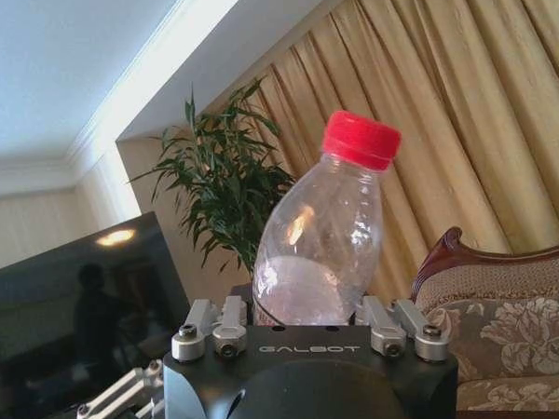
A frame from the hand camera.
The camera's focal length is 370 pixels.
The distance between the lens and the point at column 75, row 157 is 291 cm.
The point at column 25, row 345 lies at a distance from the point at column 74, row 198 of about 146 cm.
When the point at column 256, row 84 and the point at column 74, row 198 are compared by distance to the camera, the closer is the point at column 256, row 84.
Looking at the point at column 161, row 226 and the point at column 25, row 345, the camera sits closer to the point at column 25, row 345.
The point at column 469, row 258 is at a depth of 152 cm.
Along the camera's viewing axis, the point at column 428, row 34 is 196 cm out.
